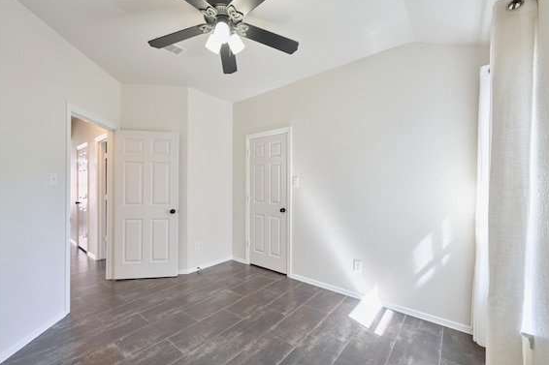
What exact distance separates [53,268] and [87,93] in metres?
1.85

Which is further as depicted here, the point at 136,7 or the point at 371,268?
the point at 371,268

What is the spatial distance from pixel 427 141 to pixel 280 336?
2227 millimetres

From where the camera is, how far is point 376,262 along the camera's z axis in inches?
101

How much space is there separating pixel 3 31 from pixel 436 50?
353cm

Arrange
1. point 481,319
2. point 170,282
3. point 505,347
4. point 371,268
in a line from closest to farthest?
point 505,347 < point 481,319 < point 371,268 < point 170,282

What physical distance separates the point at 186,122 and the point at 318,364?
3.22 m

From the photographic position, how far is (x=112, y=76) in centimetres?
306

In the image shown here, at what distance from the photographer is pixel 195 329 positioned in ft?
6.84

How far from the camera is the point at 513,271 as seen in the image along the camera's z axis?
109 cm

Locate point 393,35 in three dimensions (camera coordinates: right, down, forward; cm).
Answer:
(110, -137, 225)

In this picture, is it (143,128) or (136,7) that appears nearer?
(136,7)

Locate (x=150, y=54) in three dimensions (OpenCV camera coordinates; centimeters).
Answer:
(-133, -137, 258)

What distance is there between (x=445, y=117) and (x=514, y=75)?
3.85 ft

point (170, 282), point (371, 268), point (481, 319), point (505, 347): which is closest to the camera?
point (505, 347)

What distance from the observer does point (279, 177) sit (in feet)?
11.3

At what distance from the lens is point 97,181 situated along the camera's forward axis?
12.9 ft

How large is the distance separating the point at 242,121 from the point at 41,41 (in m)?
2.42

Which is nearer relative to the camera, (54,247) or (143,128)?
(54,247)

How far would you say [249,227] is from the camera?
150 inches

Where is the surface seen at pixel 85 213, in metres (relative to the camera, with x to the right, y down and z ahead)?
(-3.58, 0.60, 4.48)

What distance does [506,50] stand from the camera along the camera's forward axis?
115cm

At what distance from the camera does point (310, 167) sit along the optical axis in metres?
3.10
